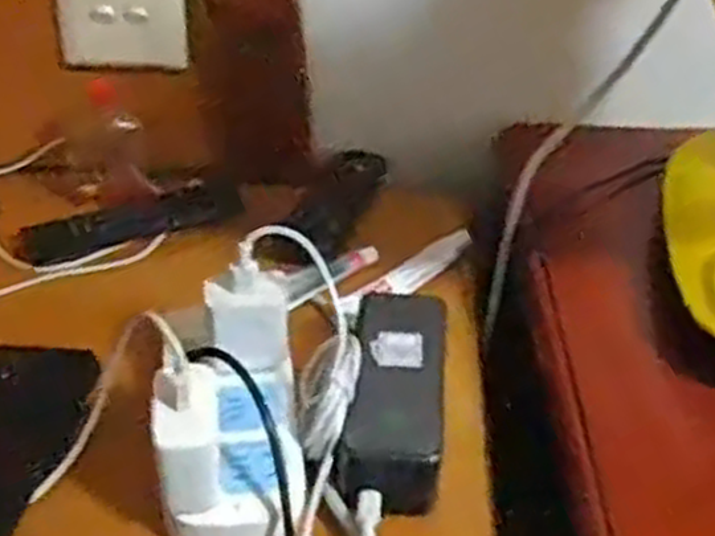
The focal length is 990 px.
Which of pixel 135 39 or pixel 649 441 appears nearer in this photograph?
pixel 649 441

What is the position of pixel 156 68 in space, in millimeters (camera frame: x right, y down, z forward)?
(-147, -147, 732)

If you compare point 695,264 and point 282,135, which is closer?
point 695,264

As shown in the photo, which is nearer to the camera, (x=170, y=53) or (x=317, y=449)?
(x=317, y=449)

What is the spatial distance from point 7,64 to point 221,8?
180 mm

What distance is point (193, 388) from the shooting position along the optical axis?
50.4cm

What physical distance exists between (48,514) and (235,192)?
296 millimetres

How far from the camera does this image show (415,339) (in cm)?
58.9

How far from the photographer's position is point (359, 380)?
1.797ft

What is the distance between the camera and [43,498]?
54.6 cm

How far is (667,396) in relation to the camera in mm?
612

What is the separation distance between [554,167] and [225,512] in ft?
1.14

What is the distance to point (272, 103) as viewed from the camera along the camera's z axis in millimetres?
736

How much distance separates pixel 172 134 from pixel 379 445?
13.25 inches

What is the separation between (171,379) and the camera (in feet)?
1.63

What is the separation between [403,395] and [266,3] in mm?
307

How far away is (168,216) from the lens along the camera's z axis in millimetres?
752

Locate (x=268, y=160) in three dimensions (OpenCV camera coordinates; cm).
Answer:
(-6.8, -8.2, 76.0)

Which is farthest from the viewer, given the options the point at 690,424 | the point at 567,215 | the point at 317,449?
the point at 567,215

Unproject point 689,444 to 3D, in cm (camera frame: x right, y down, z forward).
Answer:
(20.5, 10.9, 60.3)

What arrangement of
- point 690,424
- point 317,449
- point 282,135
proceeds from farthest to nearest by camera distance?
point 282,135, point 690,424, point 317,449

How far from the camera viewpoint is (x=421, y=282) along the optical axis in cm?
67.9

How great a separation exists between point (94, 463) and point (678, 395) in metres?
0.35
